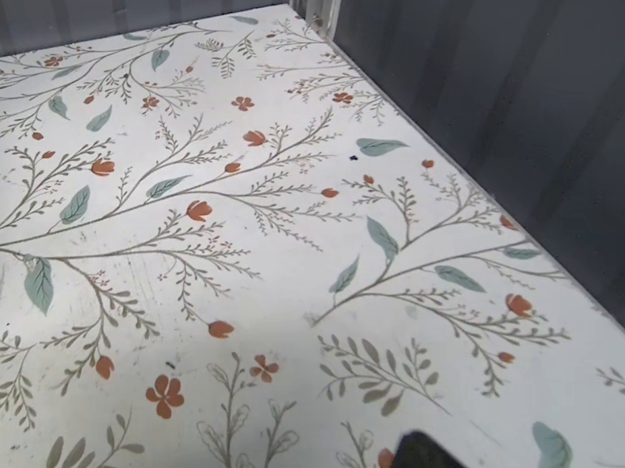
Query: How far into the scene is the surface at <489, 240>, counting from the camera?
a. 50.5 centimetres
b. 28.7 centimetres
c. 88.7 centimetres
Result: b. 28.7 centimetres
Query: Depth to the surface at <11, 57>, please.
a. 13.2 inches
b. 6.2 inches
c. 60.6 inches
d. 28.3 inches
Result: a. 13.2 inches
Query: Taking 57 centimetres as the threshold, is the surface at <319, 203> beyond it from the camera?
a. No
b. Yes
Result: a. No
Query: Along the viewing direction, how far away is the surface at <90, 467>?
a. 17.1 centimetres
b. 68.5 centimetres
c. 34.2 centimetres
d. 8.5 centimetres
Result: a. 17.1 centimetres
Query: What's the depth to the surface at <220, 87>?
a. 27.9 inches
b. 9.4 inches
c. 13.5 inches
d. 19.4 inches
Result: c. 13.5 inches
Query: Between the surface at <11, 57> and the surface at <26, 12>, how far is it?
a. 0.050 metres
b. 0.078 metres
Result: a. 0.050 metres
